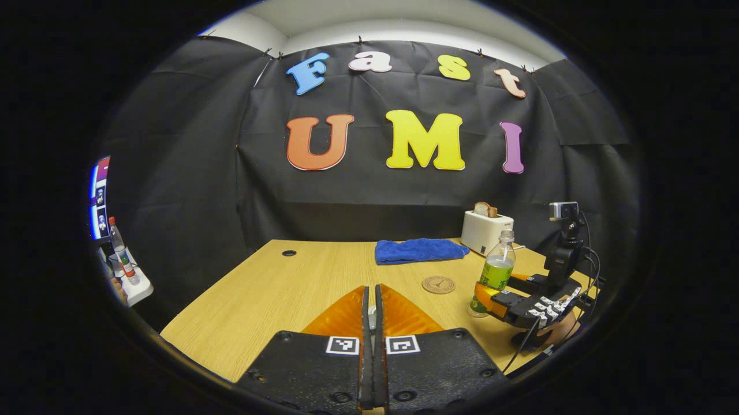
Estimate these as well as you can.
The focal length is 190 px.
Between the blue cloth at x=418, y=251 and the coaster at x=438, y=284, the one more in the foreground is the coaster.
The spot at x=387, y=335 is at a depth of 0.074 metres.
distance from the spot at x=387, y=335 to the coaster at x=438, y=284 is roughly 0.400 metres
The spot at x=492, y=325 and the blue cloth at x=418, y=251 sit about 0.383 metres from each other.
